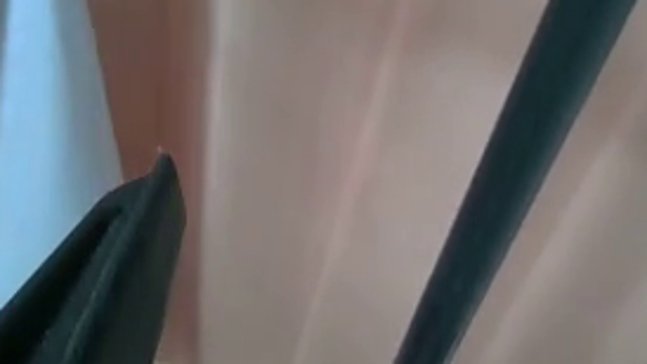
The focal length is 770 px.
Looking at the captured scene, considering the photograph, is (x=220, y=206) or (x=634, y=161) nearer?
(x=634, y=161)

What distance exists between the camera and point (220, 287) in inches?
31.84

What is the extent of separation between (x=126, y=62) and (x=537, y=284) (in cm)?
38.8

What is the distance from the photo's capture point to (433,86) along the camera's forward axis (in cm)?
53.4

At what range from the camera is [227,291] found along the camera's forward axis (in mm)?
806

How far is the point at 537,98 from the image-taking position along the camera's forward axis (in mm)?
141

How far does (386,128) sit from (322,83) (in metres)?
0.059

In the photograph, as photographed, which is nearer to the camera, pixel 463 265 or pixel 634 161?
pixel 463 265

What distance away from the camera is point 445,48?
510 mm

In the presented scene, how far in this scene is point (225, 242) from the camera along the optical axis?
75.6cm

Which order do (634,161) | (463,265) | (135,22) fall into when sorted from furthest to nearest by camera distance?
(135,22) > (634,161) > (463,265)

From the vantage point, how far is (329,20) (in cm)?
54.4

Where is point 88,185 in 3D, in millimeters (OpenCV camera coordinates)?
(-175, 4, 600)

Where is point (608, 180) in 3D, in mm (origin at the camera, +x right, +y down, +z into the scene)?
(198, 0, 506)

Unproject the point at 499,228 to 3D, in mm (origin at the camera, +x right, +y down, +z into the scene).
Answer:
(40, 11, 165)

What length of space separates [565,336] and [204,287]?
15.20 inches

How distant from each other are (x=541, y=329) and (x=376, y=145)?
212 millimetres

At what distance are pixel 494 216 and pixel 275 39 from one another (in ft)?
1.424

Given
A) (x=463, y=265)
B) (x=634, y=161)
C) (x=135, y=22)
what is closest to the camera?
(x=463, y=265)

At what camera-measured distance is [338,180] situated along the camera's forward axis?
63.8cm

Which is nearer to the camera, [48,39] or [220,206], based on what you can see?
[48,39]

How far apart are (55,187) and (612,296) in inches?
16.95

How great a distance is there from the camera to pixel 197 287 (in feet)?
2.718
